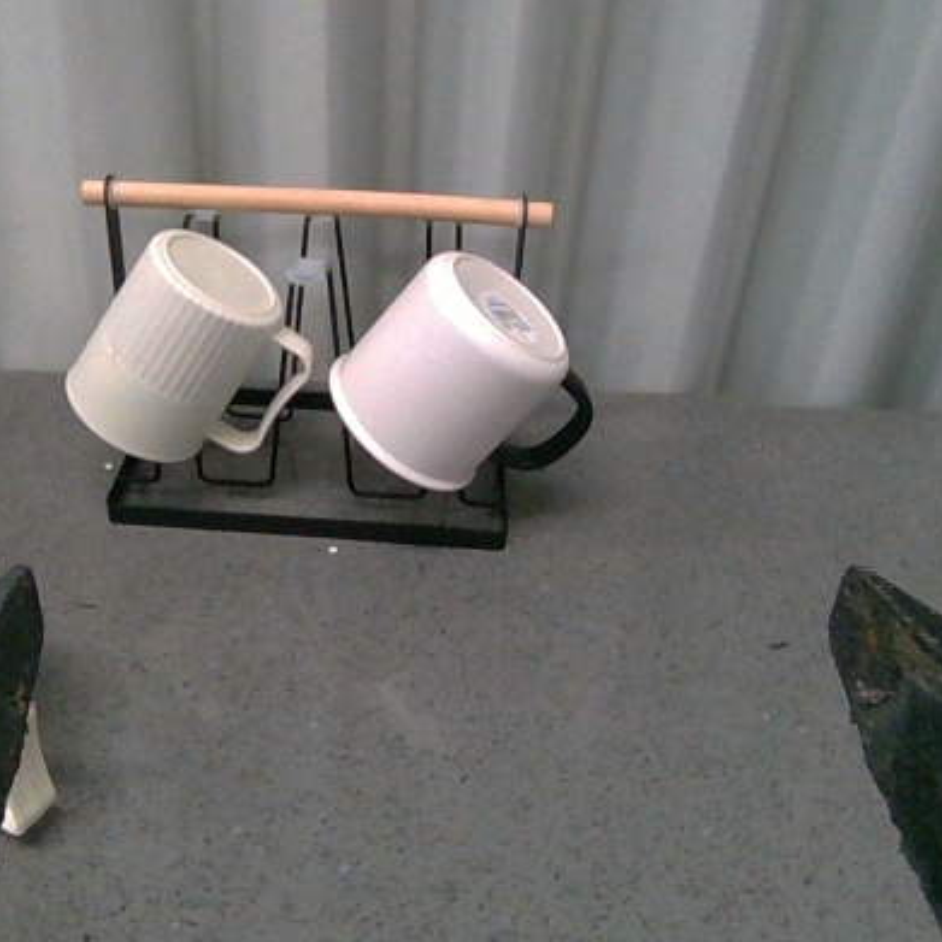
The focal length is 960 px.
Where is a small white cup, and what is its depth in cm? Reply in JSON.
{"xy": [458, 362], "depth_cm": 44.5}
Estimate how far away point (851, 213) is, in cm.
63.0
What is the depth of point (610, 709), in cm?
44.2
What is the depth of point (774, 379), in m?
0.71
